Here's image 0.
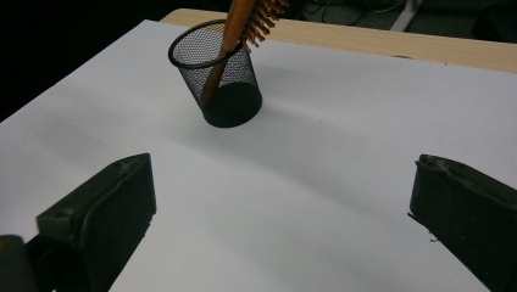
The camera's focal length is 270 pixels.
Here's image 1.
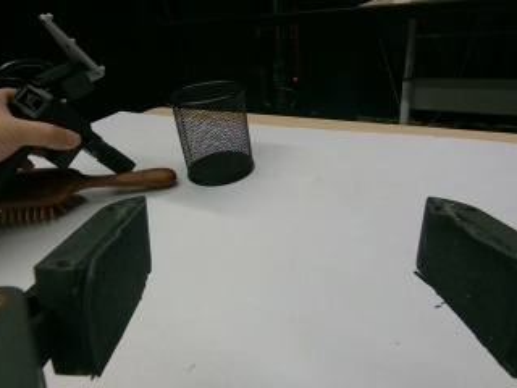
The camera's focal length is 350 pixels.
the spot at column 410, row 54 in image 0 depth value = 37.9 cm
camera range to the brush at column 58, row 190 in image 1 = 36.8 cm
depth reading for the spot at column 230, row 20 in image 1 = 125.0 cm
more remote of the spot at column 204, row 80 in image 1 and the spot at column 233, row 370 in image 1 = the spot at column 204, row 80 in image 1
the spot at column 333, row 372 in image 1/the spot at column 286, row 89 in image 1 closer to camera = the spot at column 333, row 372 in image 1
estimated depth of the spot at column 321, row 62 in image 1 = 197.5 cm
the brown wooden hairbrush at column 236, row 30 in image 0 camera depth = 24.1 cm
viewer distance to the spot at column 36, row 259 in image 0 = 5.2 cm
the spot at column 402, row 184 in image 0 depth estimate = 24.3 cm
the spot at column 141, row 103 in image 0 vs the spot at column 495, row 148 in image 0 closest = the spot at column 495, row 148 in image 0
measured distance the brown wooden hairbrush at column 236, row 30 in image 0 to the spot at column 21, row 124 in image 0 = 43.3 cm
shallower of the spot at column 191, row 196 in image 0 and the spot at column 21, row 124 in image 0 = the spot at column 191, row 196 in image 0
